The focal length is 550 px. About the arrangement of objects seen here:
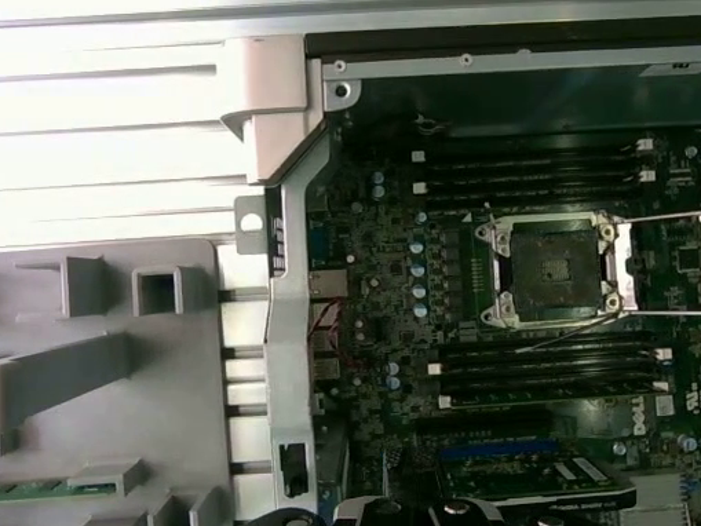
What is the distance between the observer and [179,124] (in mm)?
386

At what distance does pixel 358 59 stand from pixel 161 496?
31.6cm

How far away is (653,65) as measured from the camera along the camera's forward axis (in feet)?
0.698

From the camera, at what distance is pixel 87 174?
0.387m

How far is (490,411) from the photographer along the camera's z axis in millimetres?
355

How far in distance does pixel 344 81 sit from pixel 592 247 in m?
0.221

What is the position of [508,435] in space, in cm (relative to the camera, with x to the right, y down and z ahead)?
(10.4, 11.3, 35.5)

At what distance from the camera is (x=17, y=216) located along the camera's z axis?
0.388 meters

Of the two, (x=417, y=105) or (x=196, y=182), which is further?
(x=196, y=182)

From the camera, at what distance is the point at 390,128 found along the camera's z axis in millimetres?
327

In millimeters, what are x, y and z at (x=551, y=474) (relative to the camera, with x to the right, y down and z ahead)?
(115, 121, 307)

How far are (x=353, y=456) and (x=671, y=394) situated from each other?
21.5 cm

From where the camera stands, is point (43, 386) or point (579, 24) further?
point (43, 386)

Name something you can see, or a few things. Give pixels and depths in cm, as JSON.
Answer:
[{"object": "socket", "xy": [546, 273], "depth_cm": 35.4}]

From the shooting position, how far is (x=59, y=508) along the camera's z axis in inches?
14.85

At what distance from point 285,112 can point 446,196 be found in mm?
168

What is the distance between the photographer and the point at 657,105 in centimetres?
30.4

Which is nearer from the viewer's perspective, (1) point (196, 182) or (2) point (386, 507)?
(2) point (386, 507)
